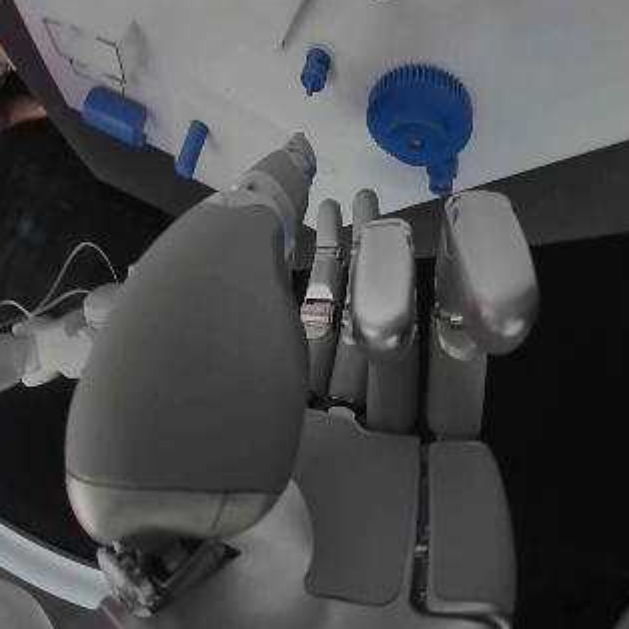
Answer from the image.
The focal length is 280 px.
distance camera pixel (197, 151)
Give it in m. Maybe 0.179 meters.
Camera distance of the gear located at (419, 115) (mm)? 114 millimeters, roughly.
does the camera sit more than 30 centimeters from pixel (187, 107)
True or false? false
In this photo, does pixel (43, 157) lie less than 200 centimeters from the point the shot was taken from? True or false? true
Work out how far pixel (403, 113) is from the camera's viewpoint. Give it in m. I'd say 0.118 meters.
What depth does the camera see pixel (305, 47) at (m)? 0.112 meters or so.
